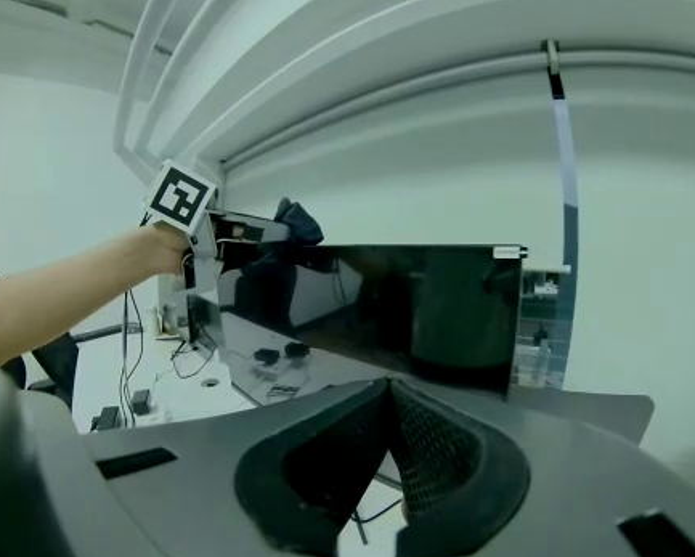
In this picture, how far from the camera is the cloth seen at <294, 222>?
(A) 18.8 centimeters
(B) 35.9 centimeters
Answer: B
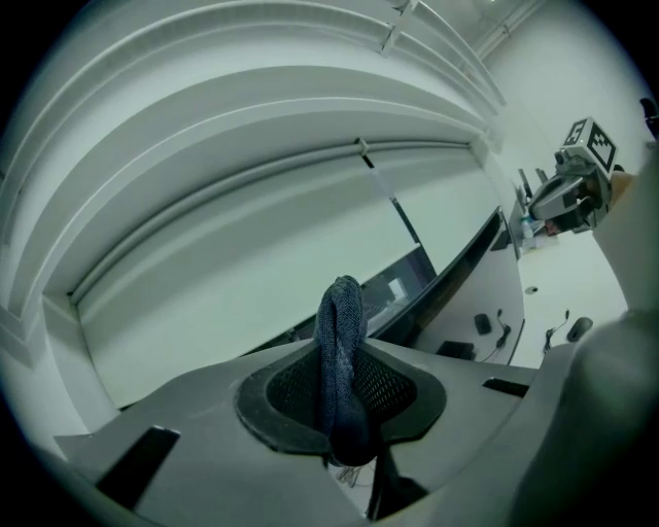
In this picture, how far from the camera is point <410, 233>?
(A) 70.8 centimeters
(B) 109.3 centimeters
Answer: A
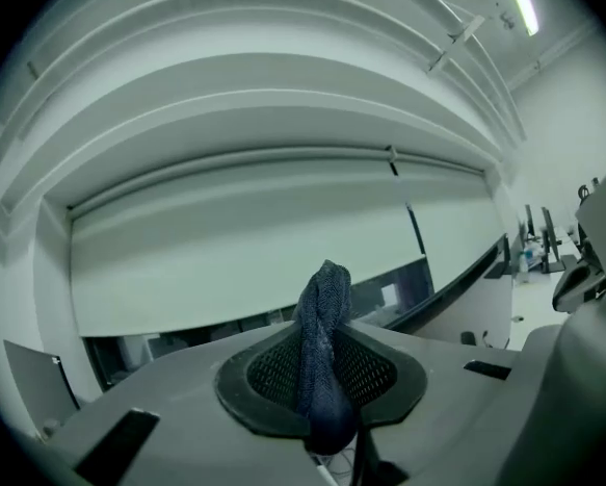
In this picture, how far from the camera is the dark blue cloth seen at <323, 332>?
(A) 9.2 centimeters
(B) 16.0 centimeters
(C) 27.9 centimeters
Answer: A
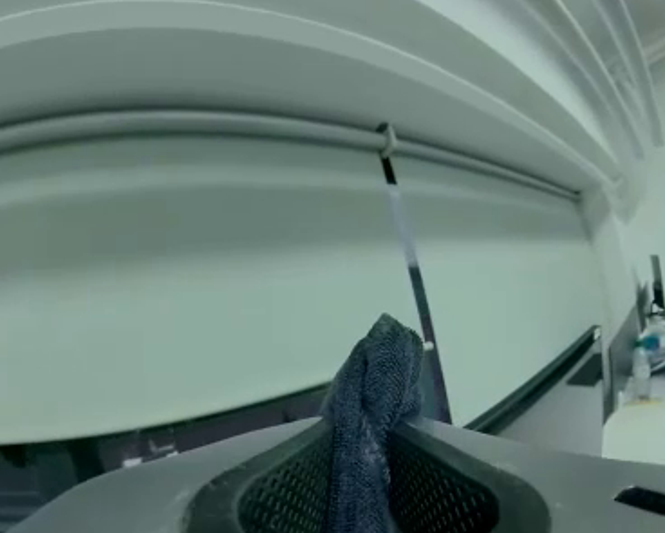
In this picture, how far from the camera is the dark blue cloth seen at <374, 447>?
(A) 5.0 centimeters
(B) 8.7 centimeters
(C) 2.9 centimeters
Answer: B
